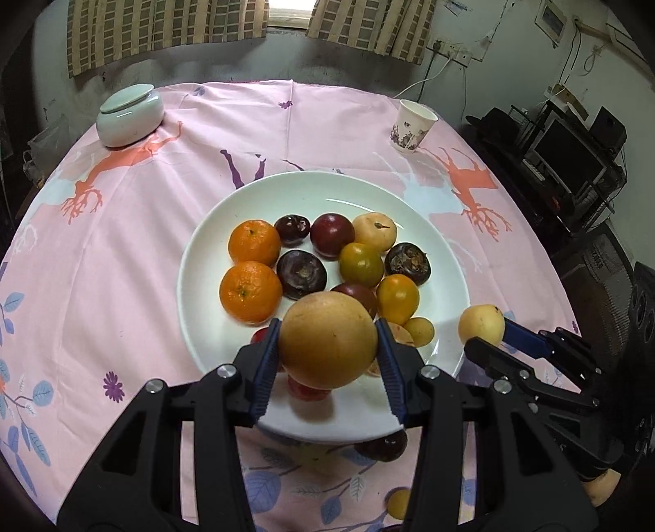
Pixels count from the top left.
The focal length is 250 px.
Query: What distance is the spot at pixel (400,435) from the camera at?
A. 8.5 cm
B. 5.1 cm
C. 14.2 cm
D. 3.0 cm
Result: C.
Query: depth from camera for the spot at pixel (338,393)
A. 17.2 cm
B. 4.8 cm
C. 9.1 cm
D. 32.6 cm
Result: A.
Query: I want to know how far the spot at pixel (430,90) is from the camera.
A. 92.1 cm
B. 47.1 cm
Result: A.
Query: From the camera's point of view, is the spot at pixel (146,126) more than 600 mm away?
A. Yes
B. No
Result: B.
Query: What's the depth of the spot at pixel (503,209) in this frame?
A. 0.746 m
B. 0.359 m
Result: B.
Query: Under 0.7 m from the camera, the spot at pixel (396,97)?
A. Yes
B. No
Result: B.
